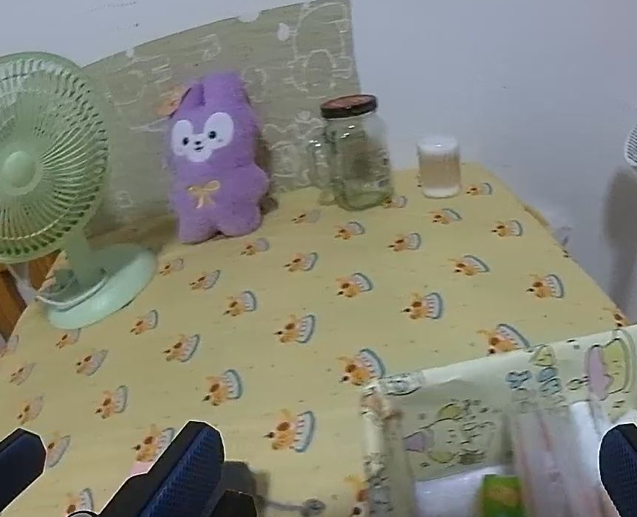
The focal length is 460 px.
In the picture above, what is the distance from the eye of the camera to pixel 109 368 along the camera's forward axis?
16.60 inches

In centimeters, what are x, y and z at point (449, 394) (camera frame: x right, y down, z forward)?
(6.1, 6.4, 20.2)

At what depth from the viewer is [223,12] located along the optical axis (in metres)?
0.56

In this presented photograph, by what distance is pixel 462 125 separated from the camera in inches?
25.76

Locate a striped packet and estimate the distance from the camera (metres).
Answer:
[555,487], 0.155 metres

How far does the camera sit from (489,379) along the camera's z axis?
0.649 feet

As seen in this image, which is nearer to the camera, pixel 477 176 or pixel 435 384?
pixel 435 384

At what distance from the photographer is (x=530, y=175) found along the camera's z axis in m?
0.69

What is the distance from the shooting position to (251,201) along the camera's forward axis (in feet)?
1.95

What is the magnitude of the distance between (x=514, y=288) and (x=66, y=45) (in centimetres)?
69.0

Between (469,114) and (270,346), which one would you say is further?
(469,114)

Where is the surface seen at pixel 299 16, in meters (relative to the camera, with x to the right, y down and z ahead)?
(-0.040, -0.334, 0.570)

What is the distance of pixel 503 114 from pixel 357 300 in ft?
1.39

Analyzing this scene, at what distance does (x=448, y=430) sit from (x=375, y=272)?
0.839 ft

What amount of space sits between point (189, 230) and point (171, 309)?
14.9 centimetres

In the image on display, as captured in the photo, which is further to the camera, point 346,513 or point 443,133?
point 443,133

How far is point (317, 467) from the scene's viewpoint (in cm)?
28.0

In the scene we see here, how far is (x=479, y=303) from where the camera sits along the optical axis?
38.4 centimetres
